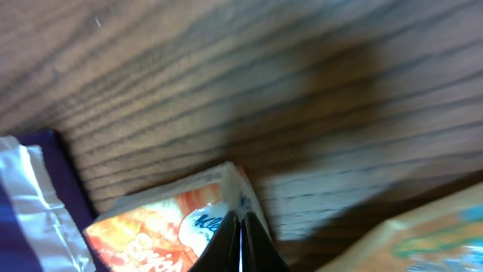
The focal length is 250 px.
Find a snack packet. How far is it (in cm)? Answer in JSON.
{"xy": [149, 236], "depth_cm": 10.0}
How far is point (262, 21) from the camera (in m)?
0.090
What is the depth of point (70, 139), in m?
0.137
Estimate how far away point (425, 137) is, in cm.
8.7
